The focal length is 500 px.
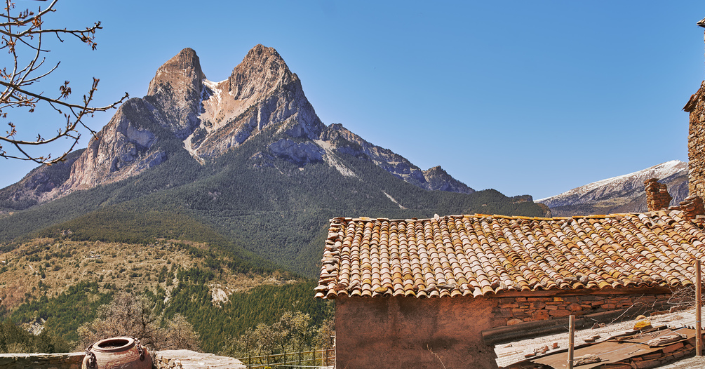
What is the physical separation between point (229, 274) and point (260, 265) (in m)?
8.08

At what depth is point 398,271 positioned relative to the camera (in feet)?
33.6

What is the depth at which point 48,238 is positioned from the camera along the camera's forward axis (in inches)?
2886

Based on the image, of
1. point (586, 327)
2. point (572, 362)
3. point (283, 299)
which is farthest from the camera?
point (283, 299)

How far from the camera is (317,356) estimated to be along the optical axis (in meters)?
32.3

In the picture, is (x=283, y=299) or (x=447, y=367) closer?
(x=447, y=367)

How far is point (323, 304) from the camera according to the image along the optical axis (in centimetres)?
5241

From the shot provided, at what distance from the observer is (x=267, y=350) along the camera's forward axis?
36.8m

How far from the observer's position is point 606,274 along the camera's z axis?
31.4ft

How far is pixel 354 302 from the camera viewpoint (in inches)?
383

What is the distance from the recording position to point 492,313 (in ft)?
31.3

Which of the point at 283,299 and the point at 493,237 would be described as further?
the point at 283,299

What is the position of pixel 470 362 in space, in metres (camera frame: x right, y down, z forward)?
(2.19, 3.31, 9.44)

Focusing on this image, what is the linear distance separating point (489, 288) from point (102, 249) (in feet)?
227

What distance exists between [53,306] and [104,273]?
7.87m

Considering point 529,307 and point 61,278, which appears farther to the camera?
point 61,278

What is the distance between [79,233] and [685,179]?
77384 mm

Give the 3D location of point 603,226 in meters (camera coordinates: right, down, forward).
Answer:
(5.83, 0.97, 11.90)

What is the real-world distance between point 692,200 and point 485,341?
5.98 m

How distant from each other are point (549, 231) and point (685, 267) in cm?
300

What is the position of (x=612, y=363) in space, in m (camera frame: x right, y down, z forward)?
(3.41, 2.36, 6.73)

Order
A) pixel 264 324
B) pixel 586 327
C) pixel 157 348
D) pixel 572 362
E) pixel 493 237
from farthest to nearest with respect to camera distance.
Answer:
pixel 264 324, pixel 157 348, pixel 493 237, pixel 586 327, pixel 572 362

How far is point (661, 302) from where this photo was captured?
919 centimetres
